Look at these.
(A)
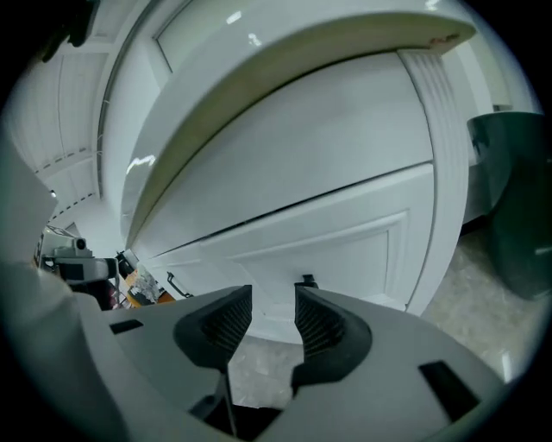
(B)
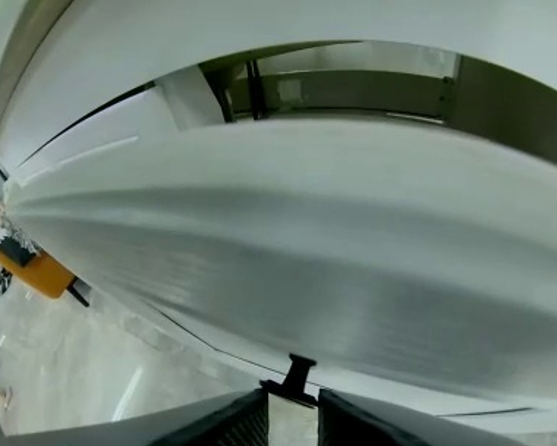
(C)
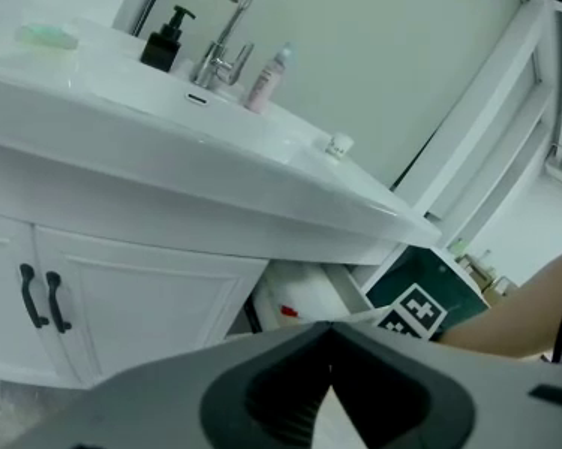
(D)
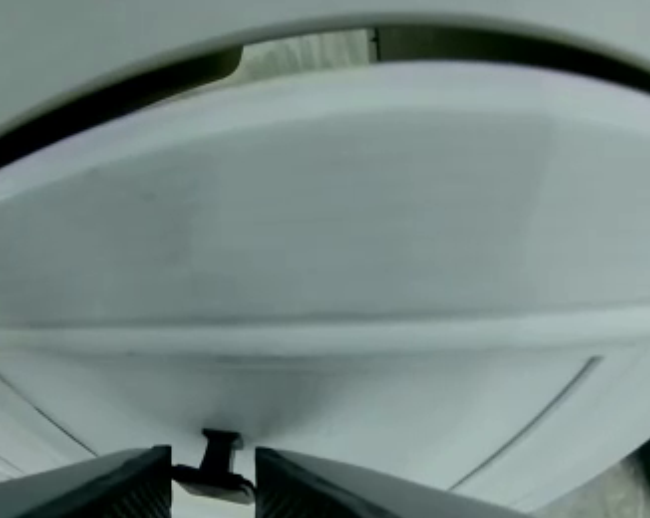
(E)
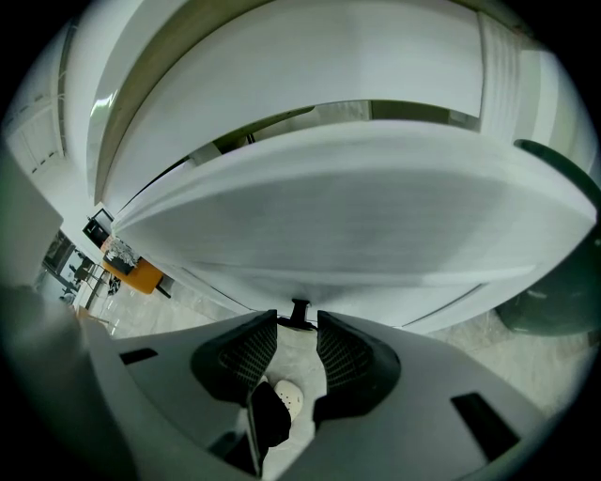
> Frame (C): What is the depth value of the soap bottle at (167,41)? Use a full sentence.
In camera coordinates, the soap bottle at (167,41) has a depth of 0.38 m.
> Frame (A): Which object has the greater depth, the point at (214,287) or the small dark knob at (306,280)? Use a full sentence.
From the camera's viewpoint, the farther of the point at (214,287) and the small dark knob at (306,280) is the point at (214,287).
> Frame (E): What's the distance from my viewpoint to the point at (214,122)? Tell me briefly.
The point at (214,122) is at a depth of 0.09 m.
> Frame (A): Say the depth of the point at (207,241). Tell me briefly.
The camera depth at the point at (207,241) is 0.18 m.
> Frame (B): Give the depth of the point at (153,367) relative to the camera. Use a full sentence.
The estimated depth of the point at (153,367) from the camera is 0.63 m.
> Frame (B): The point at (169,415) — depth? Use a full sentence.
Relative to the camera, the point at (169,415) sits at a depth of 0.06 m.
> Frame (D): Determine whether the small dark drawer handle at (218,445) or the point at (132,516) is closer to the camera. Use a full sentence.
Measured from the camera, the closer of the small dark drawer handle at (218,445) and the point at (132,516) is the point at (132,516).
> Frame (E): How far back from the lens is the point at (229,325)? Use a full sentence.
The estimated depth of the point at (229,325) from the camera is 0.07 m.
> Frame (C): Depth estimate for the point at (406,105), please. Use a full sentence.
The photo places the point at (406,105) at a depth of 0.99 m.
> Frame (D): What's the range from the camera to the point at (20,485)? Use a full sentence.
The point at (20,485) has a depth from the camera of 0.04 m.
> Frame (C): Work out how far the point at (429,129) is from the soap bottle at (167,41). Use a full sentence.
Going straight from the point at (429,129) to the soap bottle at (167,41) covers 1.44 m.
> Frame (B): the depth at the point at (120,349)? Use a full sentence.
The camera sees the point at (120,349) at a depth of 0.69 m.
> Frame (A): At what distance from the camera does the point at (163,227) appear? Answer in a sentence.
The distance between the camera and the point at (163,227) comes out to 0.20 m.
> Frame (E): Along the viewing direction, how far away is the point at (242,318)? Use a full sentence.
As far as I can tell, the point at (242,318) is 0.08 m from the camera.
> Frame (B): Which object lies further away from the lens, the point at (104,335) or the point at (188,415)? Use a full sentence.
Comparing how far the point at (104,335) and the point at (188,415) are from the camera, the farther is the point at (104,335).
